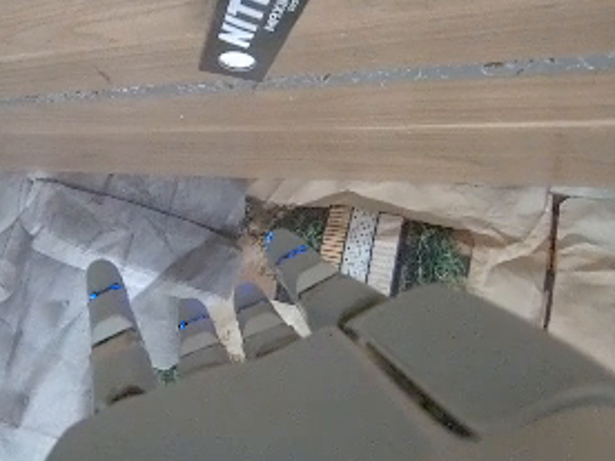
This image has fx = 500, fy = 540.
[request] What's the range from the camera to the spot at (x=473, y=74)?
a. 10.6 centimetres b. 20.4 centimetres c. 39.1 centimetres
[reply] c.
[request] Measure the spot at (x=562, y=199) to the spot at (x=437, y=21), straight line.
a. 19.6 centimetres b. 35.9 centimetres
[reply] b.
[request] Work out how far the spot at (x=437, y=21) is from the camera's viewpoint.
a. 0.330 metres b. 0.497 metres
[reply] a.
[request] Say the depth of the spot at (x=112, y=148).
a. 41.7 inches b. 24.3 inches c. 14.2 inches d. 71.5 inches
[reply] b.
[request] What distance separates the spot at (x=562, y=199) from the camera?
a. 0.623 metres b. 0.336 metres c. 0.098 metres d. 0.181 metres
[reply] a.
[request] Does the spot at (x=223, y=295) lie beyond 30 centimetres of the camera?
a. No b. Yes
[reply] b.
